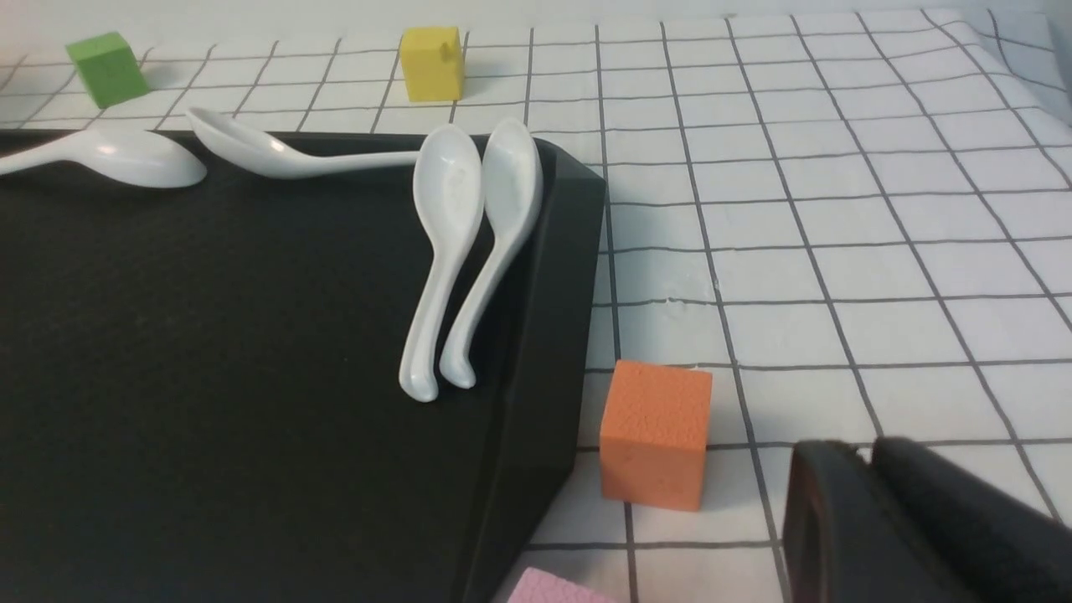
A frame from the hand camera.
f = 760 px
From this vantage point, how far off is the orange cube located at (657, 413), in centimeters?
25.3 cm
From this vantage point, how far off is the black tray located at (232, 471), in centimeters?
28.8 cm
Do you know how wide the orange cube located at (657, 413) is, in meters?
0.034 m
